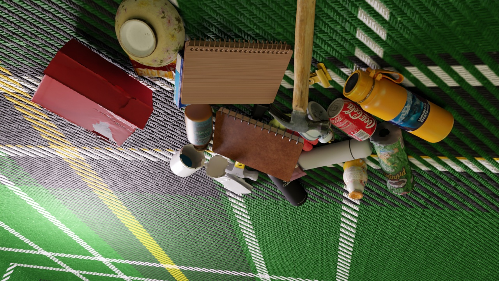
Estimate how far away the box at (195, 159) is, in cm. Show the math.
Edge pixels: (170, 160), (227, 163)
True size across the line of sight ≈ 16.4 cm
Apparent size = √((227 - 170)² + (163 - 160)²) = 57 px
Focal length ≈ 360 px
Depth = focal length · true size / apparent size = 360 · 16.4 / 57 = 103.6 cm
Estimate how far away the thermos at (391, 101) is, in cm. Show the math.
Edge pixels: (349, 76), (452, 127)
True size across the line of sight ≈ 24.1 cm
Apparent size = √((452 - 349)² + (127 - 76)²) = 115 px
Depth = focal length · true size / apparent size = 360 · 24.1 / 115 = 75.4 cm
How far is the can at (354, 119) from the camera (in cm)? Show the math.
Edge pixels: (329, 104), (372, 134)
True size across the line of sight ≈ 11.8 cm
Apparent size = √((372 - 329)² + (134 - 104)²) = 52 px
Depth = focal length · true size / apparent size = 360 · 11.8 / 52 = 81.7 cm
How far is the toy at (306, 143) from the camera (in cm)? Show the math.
Edge pixels: (269, 121), (316, 144)
True size across the line of sight ≈ 13.0 cm
Apparent size = √((316 - 269)² + (144 - 121)²) = 52 px
Depth = focal length · true size / apparent size = 360 · 13.0 / 52 = 90.0 cm
